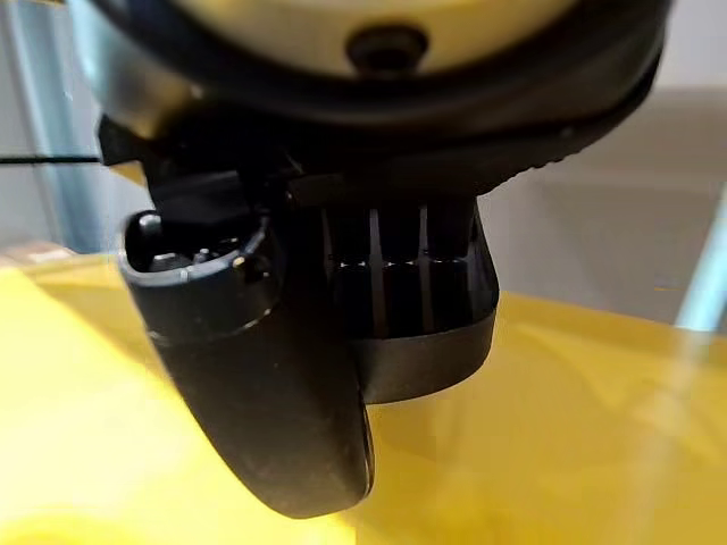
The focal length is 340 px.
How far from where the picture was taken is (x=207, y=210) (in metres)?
0.064

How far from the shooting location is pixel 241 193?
6.3 cm

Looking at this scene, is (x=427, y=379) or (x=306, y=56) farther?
(x=427, y=379)

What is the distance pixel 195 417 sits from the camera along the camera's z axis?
0.264 feet

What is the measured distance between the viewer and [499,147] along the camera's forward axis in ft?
0.203

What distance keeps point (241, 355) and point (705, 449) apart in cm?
24.9

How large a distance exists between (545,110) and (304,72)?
0.038 metres

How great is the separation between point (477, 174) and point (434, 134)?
0.049 ft

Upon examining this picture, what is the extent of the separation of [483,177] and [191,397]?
7.8 cm

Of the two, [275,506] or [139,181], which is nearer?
[139,181]

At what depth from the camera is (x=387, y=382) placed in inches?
3.73

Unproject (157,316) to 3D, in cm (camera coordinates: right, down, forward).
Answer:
(-3.8, 0.6, 6.5)

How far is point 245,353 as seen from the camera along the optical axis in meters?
0.069

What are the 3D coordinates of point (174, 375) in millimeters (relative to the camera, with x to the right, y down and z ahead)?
(-40, 19, 73)

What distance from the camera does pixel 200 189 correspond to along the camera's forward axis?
6.3 centimetres

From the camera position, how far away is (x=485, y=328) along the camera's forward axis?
0.095 m

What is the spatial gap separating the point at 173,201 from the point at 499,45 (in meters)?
0.059

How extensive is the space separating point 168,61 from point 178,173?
18mm

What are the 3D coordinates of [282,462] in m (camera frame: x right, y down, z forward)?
(-0.019, 0.044, 0.084)

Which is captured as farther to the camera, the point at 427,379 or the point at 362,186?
the point at 427,379

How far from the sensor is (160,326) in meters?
0.066
